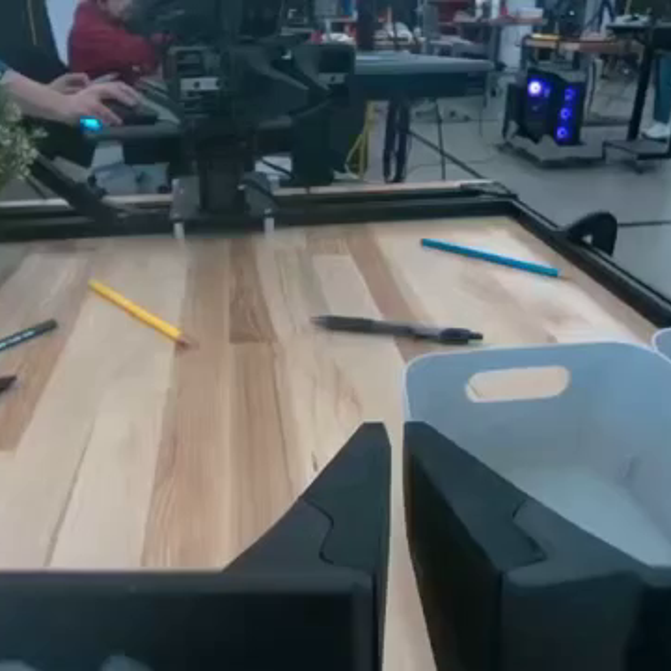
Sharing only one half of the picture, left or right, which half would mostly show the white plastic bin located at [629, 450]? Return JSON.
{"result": "right"}
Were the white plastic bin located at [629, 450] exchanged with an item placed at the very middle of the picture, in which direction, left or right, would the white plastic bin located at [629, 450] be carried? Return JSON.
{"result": "left"}
